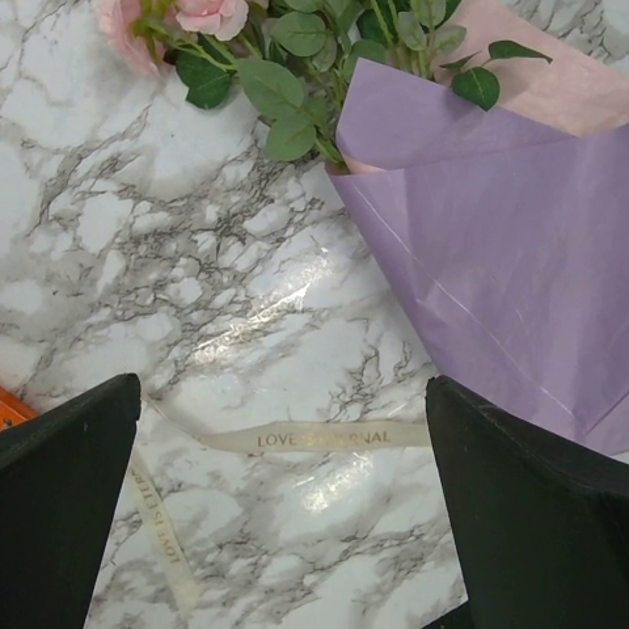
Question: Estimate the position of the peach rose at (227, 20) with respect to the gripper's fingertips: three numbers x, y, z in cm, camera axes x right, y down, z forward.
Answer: -4.8, -23.8, 22.2

